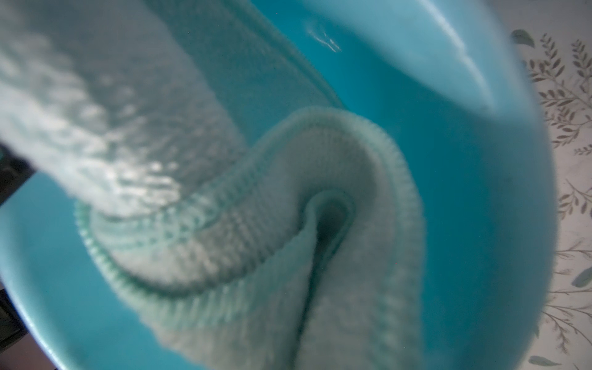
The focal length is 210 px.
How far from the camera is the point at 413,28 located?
0.174 feet

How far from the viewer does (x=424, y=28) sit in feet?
0.171

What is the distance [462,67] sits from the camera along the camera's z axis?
53 millimetres
